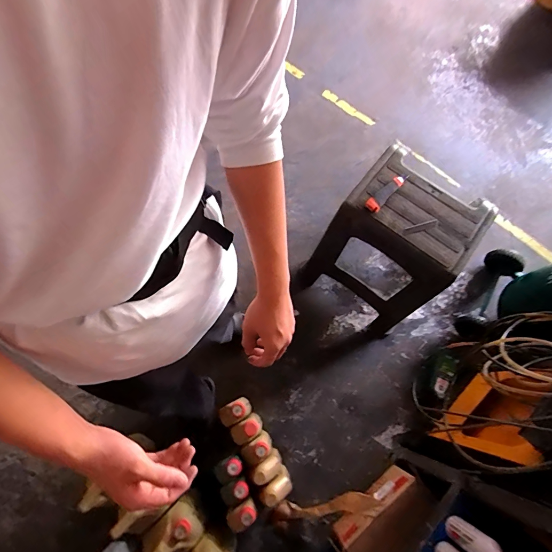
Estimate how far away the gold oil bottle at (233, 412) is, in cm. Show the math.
Endpoints: (220, 420), (250, 403)
Physical span ≈ 11.9 cm
Apparent span = sqrt((250 - 220)^2 + (420 - 403)^2) = 34 px
Focal length ≈ 340 px
Distance from the camera = focal length * physical span / apparent span = 340 * 11.9 / 34 = 119.0 cm
